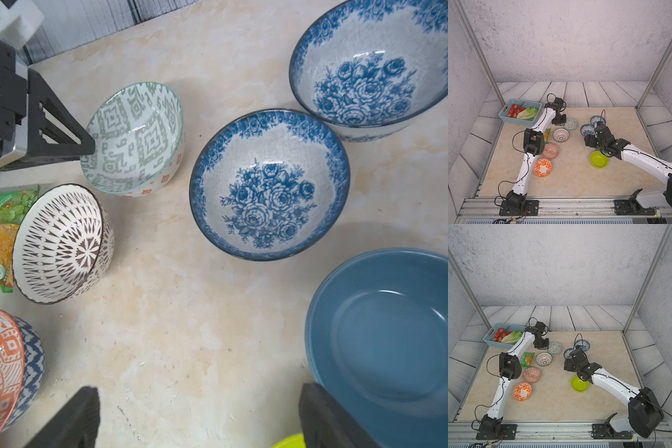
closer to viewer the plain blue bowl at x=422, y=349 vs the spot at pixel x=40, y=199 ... plain blue bowl at x=422, y=349
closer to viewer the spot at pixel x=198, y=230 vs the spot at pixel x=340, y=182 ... spot at pixel x=340, y=182
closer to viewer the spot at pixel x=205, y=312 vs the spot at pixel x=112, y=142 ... spot at pixel x=205, y=312
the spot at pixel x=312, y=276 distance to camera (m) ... 0.231
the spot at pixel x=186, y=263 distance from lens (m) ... 0.259
